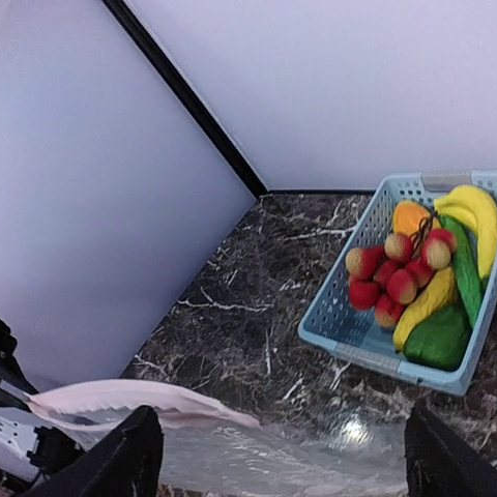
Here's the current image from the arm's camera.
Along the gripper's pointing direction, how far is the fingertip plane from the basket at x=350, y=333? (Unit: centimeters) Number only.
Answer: 31.8
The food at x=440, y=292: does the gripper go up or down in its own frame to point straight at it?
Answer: down
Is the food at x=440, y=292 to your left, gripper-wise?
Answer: Nope.
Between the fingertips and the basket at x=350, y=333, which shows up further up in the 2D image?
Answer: The basket at x=350, y=333.
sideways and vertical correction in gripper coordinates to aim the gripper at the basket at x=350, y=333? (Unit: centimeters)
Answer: right 9.3; down 22.4
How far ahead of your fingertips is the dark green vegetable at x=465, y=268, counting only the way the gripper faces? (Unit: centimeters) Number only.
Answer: 27.3
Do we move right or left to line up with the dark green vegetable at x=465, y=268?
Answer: right
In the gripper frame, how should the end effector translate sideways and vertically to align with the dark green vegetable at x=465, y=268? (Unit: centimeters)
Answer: right 21.5; down 9.8
